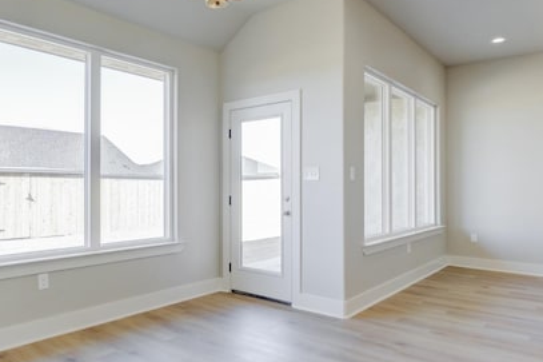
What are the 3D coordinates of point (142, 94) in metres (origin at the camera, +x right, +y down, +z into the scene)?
(-1.35, -0.90, 4.21)

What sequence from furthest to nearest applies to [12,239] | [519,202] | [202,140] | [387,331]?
1. [519,202]
2. [202,140]
3. [387,331]
4. [12,239]

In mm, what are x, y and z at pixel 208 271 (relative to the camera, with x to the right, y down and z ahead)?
(-742, 1050, 4828)

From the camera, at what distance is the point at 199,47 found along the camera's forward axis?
15.5 feet

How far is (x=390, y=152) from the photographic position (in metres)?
5.18

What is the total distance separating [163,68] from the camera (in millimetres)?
4370

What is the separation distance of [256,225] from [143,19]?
8.05 ft

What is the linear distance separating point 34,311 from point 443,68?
653cm

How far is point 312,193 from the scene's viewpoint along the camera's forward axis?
13.9 ft

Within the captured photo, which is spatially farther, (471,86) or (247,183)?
(471,86)

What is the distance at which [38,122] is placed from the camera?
130 inches

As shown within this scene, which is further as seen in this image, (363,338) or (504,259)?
(504,259)

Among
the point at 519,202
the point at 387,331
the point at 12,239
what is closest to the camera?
the point at 12,239

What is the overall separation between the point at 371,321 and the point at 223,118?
265 centimetres

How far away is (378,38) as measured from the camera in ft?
15.5

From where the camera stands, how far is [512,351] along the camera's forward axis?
11.2 ft

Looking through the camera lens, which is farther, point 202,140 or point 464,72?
point 464,72

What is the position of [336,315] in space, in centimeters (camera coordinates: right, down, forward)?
(58, 125, 403)

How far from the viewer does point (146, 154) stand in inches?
166

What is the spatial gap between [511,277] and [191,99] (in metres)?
4.89

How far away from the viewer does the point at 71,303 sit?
3412 millimetres

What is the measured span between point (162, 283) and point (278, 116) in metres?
2.12

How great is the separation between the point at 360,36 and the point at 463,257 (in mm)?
4165
